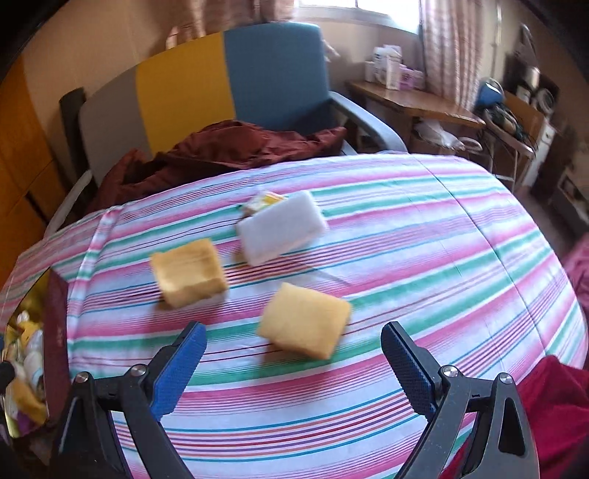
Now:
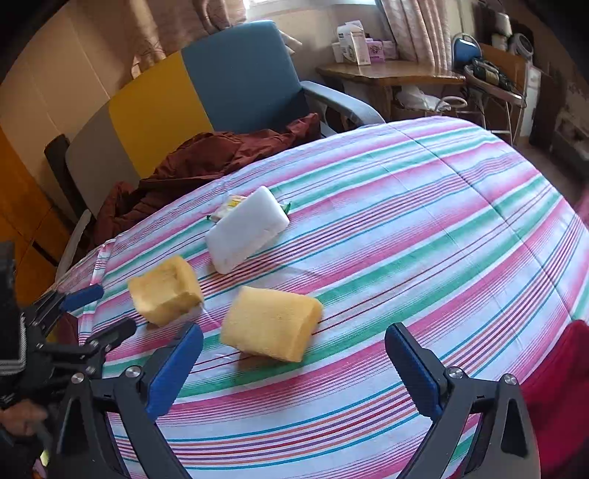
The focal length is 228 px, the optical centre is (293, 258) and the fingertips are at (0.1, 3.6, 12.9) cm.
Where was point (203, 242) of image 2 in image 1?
[230, 230]
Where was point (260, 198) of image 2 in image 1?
[303, 201]
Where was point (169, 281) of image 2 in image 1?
[196, 264]
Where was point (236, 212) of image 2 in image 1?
[276, 209]
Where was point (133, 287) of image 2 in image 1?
[155, 262]
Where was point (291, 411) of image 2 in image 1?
[315, 405]
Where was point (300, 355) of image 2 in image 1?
[329, 353]
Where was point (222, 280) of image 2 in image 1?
[249, 271]
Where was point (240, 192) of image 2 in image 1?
[272, 189]
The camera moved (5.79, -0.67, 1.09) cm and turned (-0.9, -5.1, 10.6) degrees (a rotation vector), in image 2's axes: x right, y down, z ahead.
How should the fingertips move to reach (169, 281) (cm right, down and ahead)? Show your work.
Match in image 1: (196, 264)
Lens distortion: too large to triangulate
Depth by eye ≈ 21.8 cm
Right of the camera ≈ -13.3 cm
Down from the camera ≈ 2.5 cm
From the fingertips = (right, down, depth) - fingertips = (-13.3, 2.5, 21.8) - (0.1, 3.6, 12.9) = (-13.4, -1.1, 8.9) cm
If I closed now, would that point be between the fingertips? no
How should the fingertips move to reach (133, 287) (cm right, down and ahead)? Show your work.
Match in image 1: (155, 262)
Lens distortion: too large to triangulate
Depth by eye ≈ 21.0 cm
Right of the camera ≈ -18.1 cm
Down from the camera ≈ 3.3 cm
From the fingertips = (right, down, depth) - fingertips = (-18.1, 3.3, 21.0) - (0.1, 3.6, 12.9) = (-18.2, -0.3, 8.1) cm
If I closed now, would that point be between the fingertips? no
